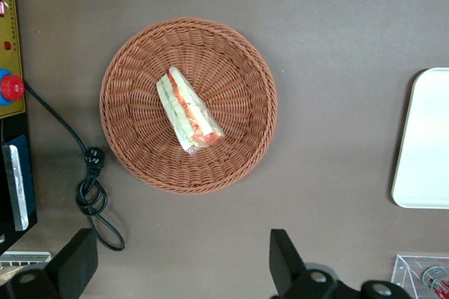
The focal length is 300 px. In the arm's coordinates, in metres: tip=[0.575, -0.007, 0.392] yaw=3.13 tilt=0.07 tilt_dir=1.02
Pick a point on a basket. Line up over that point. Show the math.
Basket: at (137, 158)
Going straight down, the gripper lands at: (204, 133)
Gap right in the picture: about -0.126 m
Gap up in the picture: about -0.064 m
Picture right, in the arm's axes = (cos(yaw), sin(yaw)) = (cos(3.13), sin(3.13)) = (-1.000, 0.012)
Picture up, in the arm's axes = (-sin(yaw), cos(yaw)) = (-0.012, -1.000)
Move = gap right * picture right + gap up * picture up = -0.126 * (-1.000, 0.012) + (-0.064) * (-0.012, -1.000) = (0.127, 0.062) m
New position = tip + move = (0.575, -0.007) + (0.127, 0.062) = (0.702, 0.055) m
Distance to move = sqrt(0.127^2 + 0.062^2) = 0.141 m
Already lined up (within 0.02 m)? 0.141 >= 0.02, so no
